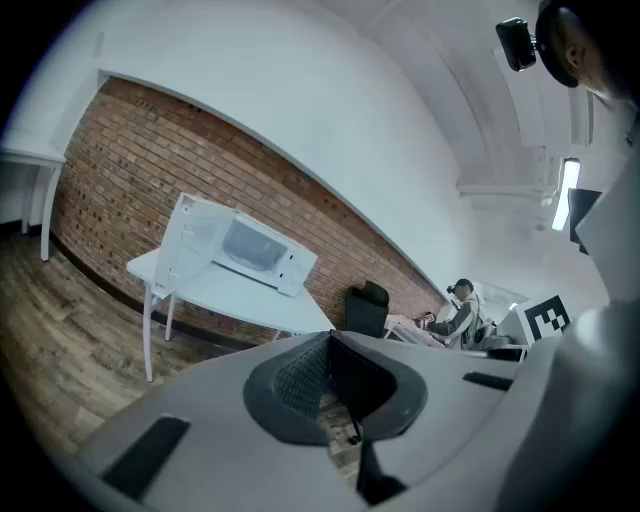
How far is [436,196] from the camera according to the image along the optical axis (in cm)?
137.4

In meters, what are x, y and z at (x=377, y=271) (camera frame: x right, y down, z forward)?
(0.535, 0.167, 1.433)

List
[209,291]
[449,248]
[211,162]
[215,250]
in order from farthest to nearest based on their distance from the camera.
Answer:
1. [449,248]
2. [211,162]
3. [215,250]
4. [209,291]

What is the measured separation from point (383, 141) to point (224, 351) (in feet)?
6.84

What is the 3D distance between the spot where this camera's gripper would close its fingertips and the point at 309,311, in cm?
64.8

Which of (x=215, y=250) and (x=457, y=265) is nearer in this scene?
(x=215, y=250)

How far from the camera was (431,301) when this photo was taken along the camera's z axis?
2153 mm

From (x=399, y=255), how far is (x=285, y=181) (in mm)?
1310

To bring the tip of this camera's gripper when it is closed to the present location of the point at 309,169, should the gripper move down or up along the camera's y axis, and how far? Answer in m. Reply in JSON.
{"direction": "up", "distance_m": 0.565}

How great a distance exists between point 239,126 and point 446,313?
3.83 metres

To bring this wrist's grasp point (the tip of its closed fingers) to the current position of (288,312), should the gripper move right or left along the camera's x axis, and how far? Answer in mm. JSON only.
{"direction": "left", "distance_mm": 151}

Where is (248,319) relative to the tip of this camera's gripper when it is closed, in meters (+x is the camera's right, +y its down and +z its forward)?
(-0.241, 0.151, 0.315)

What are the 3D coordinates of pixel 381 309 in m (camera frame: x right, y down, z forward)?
(0.544, 0.514, 1.314)

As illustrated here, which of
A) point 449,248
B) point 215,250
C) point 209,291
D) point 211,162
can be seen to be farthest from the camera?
point 449,248

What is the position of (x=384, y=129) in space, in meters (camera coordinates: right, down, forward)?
(0.489, -0.998, 0.954)

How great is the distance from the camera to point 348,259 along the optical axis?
4.131 ft

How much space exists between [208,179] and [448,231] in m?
2.49

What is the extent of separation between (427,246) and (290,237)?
4.756 feet

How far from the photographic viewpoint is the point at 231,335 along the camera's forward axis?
98.7cm

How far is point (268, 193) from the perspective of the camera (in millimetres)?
899

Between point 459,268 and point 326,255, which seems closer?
point 326,255

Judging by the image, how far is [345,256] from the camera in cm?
124.3

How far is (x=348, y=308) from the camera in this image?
3.833ft

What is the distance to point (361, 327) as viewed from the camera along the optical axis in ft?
3.86

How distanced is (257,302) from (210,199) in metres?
0.72

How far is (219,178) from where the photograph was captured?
75.9cm

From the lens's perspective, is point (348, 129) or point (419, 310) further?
point (419, 310)
